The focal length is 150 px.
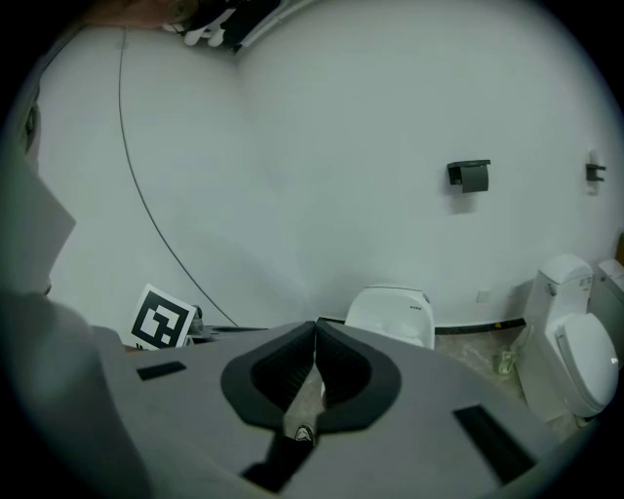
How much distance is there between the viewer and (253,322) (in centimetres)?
76.9

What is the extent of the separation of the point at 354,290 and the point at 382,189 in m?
0.69

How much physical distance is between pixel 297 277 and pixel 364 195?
29.93 inches

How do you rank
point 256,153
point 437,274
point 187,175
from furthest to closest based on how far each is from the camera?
point 256,153
point 437,274
point 187,175

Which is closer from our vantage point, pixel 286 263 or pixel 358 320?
pixel 358 320

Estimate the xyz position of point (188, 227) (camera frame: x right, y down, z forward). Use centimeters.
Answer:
(-56.2, -9.8, 53.9)

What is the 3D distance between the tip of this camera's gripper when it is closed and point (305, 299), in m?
1.15

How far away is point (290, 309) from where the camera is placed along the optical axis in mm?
1028

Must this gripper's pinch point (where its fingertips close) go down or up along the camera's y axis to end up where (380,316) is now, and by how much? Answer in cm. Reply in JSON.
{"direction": "down", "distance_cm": 26.3}

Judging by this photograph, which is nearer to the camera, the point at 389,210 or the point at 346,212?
the point at 389,210

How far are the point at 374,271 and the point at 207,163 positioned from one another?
1139mm

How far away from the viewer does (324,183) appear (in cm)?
81.0

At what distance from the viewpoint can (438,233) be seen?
0.62 metres

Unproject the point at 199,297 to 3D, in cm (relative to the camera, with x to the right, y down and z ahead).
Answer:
(-51.9, 21.9, 54.9)

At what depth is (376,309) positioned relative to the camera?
63.4 centimetres

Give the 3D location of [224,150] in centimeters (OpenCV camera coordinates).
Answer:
(-52.5, -58.0, 69.0)

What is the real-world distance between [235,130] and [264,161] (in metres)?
0.29

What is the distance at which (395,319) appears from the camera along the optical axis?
0.58 meters

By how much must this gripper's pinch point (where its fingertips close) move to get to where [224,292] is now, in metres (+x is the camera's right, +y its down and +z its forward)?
(-0.441, 0.165, 0.550)

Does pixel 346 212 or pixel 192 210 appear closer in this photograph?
pixel 192 210

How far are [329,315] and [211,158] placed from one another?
1.42 meters

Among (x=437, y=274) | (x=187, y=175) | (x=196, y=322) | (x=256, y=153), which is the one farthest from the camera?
(x=256, y=153)

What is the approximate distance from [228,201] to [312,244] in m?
0.59

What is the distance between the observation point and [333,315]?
3.991 feet

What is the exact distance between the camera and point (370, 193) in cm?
71.5

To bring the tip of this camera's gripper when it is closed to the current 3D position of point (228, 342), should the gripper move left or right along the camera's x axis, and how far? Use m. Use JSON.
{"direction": "left", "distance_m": 0.040}

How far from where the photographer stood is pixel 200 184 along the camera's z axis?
0.58 m
